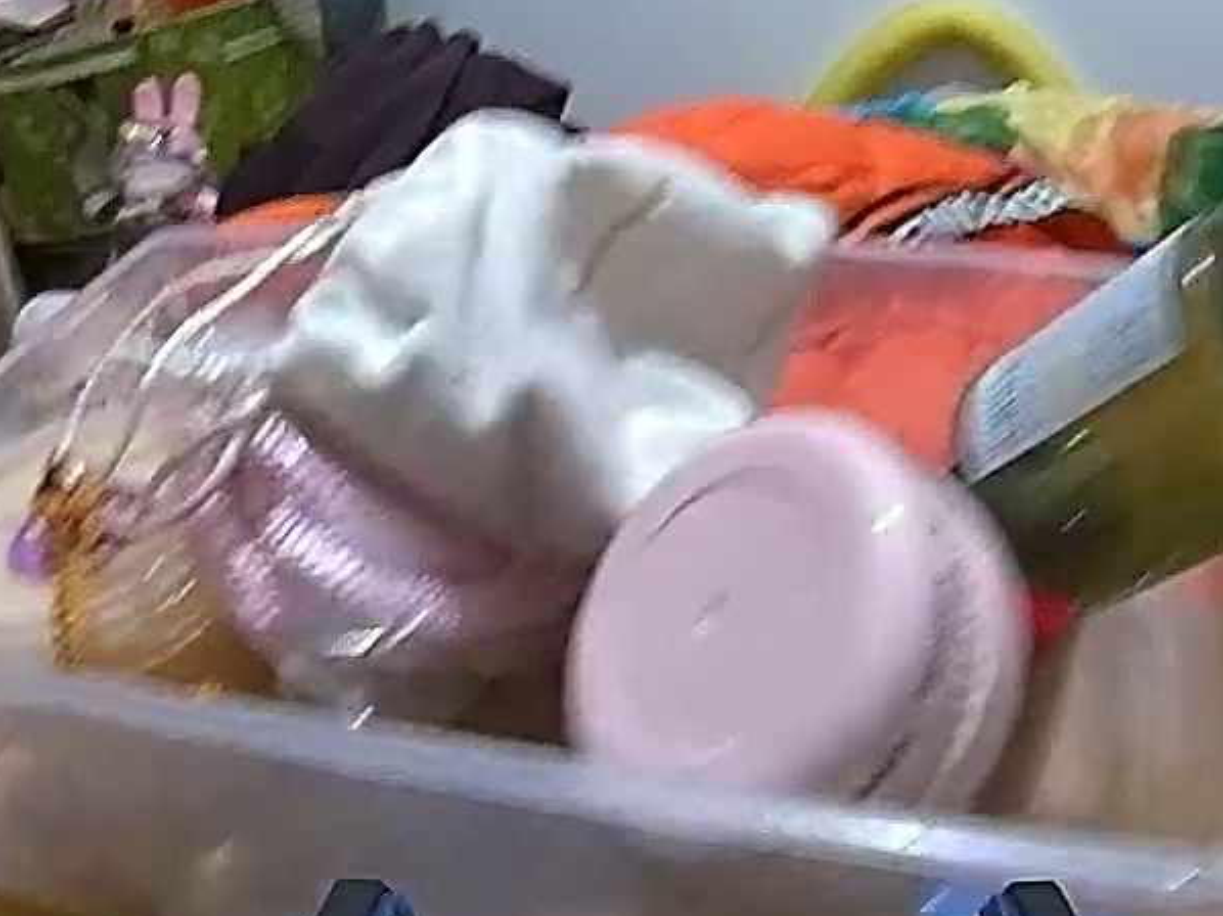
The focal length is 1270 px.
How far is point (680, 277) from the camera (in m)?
0.226
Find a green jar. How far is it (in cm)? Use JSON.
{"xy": [1213, 391], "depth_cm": 14.0}
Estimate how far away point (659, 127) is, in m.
0.434
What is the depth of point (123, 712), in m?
0.161
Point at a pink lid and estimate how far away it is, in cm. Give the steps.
Location: (769, 632)
Opposite edges: (767, 790), (843, 417)
Apparent span = √((843 - 767)² + (790 - 417)²) = 381 px
Real span ≈ 4.9 cm
Depth = focal length × real span / apparent span = 1270 × 4.9 / 381 = 16.3 cm
